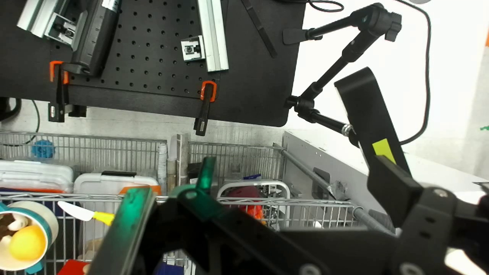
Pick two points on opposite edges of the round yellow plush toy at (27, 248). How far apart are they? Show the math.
Actual span ~ 6.6 cm
Edges: (27, 226), (27, 260)
Span in pixels = 260 - 226 = 34 px
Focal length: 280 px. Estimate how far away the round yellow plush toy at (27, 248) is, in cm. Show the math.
Depth = focal length * actual span / span in pixels = 280 * 6.6 / 34 = 54.4 cm
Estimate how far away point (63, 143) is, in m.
1.224
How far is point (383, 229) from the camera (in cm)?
62.8
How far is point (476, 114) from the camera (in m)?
1.548
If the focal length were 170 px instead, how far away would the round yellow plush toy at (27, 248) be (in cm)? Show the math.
Depth = focal length * actual span / span in pixels = 170 * 6.6 / 34 = 33.0 cm
